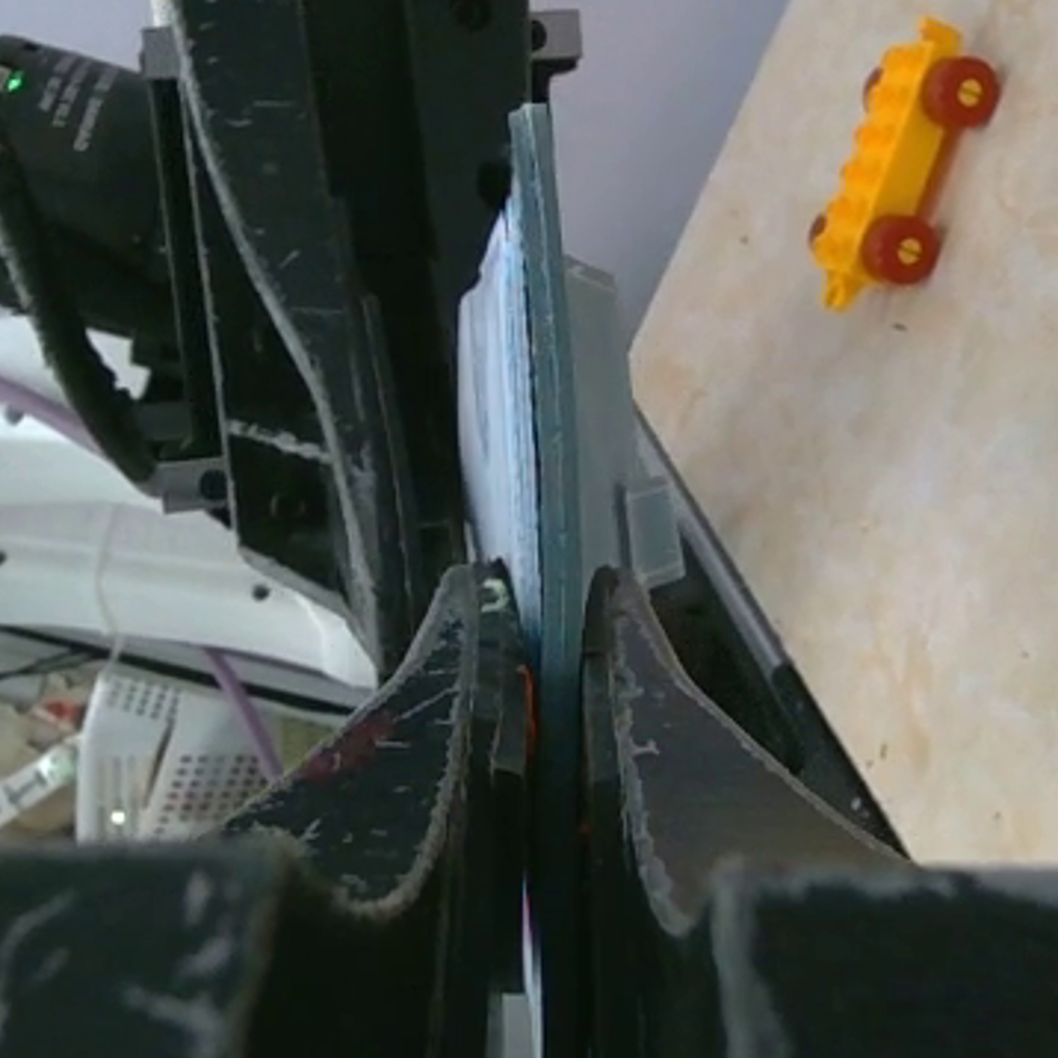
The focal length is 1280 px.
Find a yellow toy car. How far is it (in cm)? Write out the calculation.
Pixel: (935, 87)
Endpoints: (849, 304), (956, 31)
Size in the image = √((956 − 849)² + (304 − 31)²) = 293 px
Real size ≈ 11.4 cm
Distance from the camera = focal length × real size ÷ size in the image = 1280 × 11.4 ÷ 293 = 49.8 cm
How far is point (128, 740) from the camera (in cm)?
89.9
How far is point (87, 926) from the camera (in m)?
0.03
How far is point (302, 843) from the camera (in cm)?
7.3
